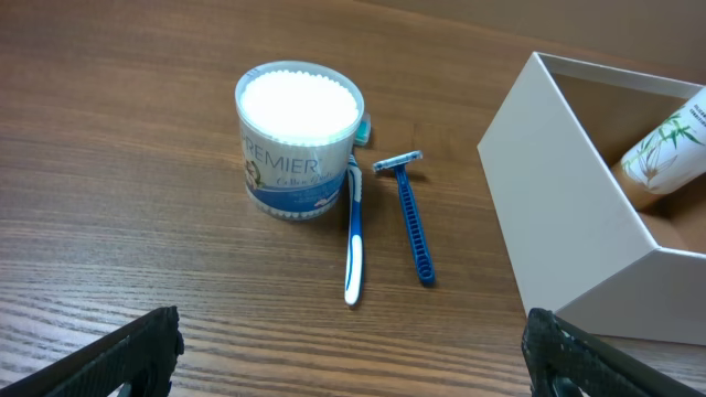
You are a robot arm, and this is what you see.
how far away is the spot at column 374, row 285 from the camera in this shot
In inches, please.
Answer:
9.4 inches or so.
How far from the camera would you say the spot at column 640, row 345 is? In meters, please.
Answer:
Looks like 0.247 meters.
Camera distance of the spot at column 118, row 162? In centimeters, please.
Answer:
Looks like 26.4 centimeters.
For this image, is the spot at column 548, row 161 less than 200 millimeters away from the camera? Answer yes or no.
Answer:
No
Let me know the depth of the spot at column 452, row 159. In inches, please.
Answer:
I'd say 13.3 inches.
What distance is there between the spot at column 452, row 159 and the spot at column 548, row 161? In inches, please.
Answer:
It's about 4.2 inches.
